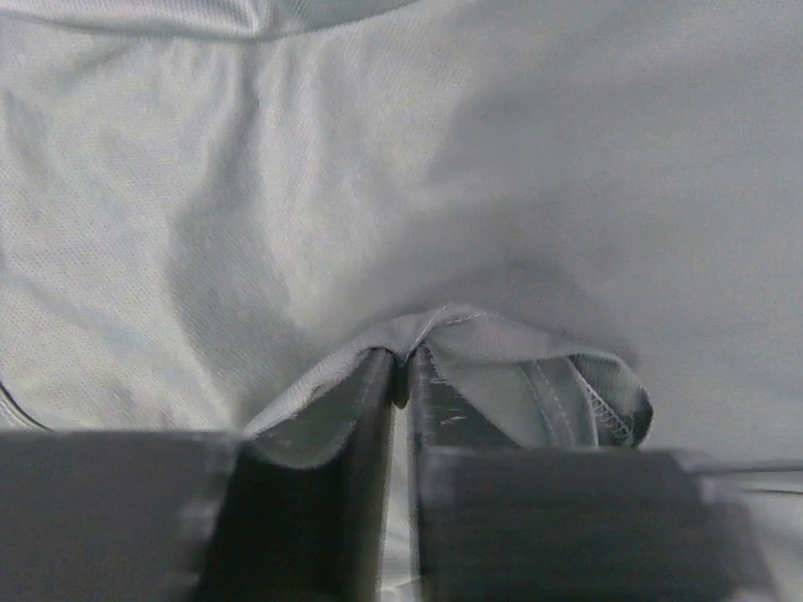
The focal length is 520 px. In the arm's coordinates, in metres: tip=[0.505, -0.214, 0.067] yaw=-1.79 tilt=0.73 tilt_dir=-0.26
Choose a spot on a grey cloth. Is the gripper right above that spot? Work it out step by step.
Grey cloth: at (275, 169)
Spot straight below the gripper: (403, 314)
Offset right in the picture ~ -0.047 m
Offset up in the picture ~ 0.053 m
Picture right, in the arm's axes = (cos(yaw), sin(yaw)) = (cos(-1.79), sin(-1.79)) = (-0.217, -0.976)
Picture up, in the arm's axes = (-sin(yaw), cos(yaw)) = (0.976, -0.217)
Move = offset right * picture right + offset up * picture up = -0.047 * (-0.217, -0.976) + 0.053 * (0.976, -0.217) = (0.062, 0.034) m
New position = tip + move = (0.505, -0.214) + (0.062, 0.034) = (0.567, -0.180) m
Distance to move = sqrt(0.062**2 + 0.034**2) = 0.071 m
Lined up (within 0.02 m)? 0.071 >= 0.02, so no
